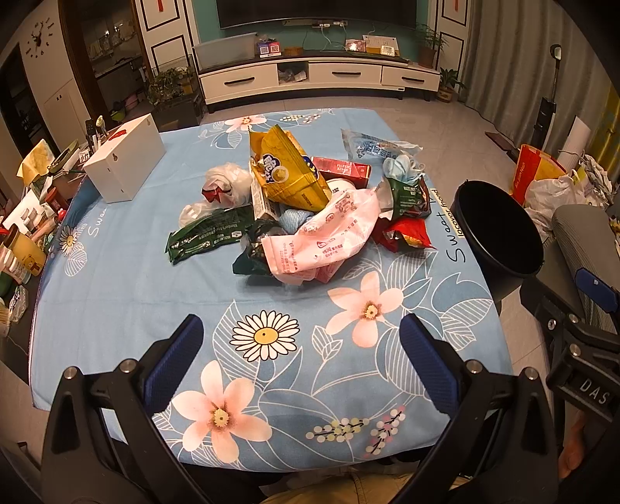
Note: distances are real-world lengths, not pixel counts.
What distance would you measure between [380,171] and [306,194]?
198 mm

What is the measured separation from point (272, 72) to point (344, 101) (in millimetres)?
601

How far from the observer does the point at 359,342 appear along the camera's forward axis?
0.23 m

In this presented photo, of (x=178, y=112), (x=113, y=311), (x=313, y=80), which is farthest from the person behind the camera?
(x=313, y=80)

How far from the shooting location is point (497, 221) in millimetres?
386

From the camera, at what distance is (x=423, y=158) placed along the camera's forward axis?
111.7 cm

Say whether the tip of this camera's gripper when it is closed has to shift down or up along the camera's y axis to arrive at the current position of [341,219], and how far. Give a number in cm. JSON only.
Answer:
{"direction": "up", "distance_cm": 6.6}

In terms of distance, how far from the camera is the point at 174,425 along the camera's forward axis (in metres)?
0.18

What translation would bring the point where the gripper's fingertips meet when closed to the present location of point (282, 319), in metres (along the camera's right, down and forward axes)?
(-0.019, 0.041, 0.123)

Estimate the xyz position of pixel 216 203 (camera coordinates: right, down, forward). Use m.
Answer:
(-0.121, -0.067, 0.326)

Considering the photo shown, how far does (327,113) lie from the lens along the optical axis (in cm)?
53.5

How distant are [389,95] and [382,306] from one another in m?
2.10

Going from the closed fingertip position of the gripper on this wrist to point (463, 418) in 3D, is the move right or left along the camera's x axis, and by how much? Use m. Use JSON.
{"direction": "right", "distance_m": 0.046}

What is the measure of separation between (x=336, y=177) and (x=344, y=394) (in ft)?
0.89

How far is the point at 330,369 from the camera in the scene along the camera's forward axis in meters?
0.22

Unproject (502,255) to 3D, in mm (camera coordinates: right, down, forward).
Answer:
(459, 13, 395)

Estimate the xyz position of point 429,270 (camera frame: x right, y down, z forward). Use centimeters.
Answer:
(16.8, 2.6, 27.5)

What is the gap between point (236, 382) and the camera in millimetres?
214

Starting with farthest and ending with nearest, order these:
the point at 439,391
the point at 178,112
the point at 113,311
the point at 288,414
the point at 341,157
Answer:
the point at 178,112 → the point at 341,157 → the point at 113,311 → the point at 288,414 → the point at 439,391

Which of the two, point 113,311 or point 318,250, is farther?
point 113,311

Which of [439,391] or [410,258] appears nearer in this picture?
[439,391]

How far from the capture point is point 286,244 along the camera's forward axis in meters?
0.22

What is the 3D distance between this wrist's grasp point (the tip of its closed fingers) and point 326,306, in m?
0.13

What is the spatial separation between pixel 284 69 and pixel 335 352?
6.372 feet

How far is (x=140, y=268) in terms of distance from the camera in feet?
0.99

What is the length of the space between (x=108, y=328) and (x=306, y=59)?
6.296 ft

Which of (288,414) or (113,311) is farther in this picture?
(113,311)
